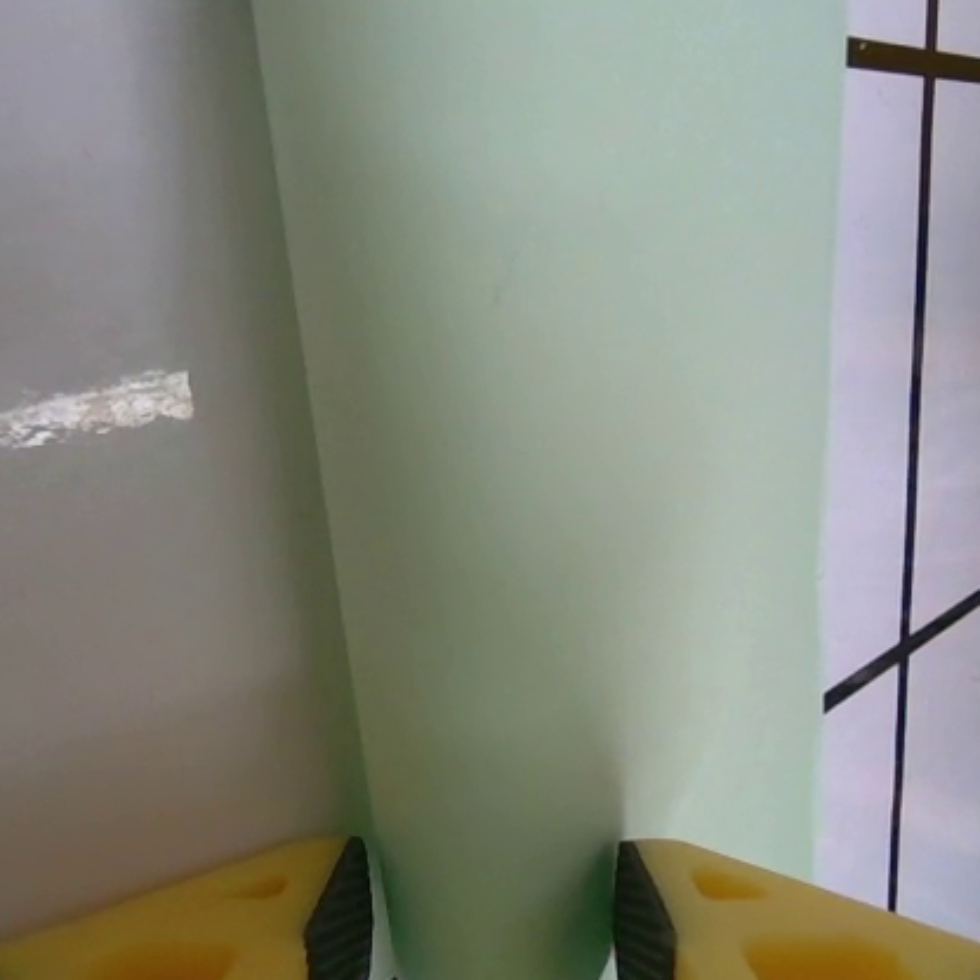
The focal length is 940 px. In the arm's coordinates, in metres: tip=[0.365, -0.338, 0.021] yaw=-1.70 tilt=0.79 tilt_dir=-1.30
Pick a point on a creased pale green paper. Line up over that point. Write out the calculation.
Creased pale green paper: pixel (559, 180)
Going straight down, the gripper lands at: (471, 867)
Gap right in the image ≈ 0.012 m
Gap up in the image ≈ 0.069 m
Image right, in the arm's axes = (cos(yaw), sin(yaw)) = (cos(-1.70), sin(-1.70)) = (-0.129, -0.992)
Image up, in the arm's axes = (-sin(yaw), cos(yaw)) = (0.992, -0.129)
Move = gap right * image right + gap up * image up = 0.012 * (-0.129, -0.992) + 0.069 * (0.992, -0.129) = (0.067, -0.021) m
Target = tip + move = (0.365, -0.338) + (0.067, -0.021) = (0.432, -0.359) m
Distance to move = sqrt(0.067^2 + (-0.021)^2) = 0.070 m
Lined up already (within 0.02 m)? 0.070 >= 0.02, so no
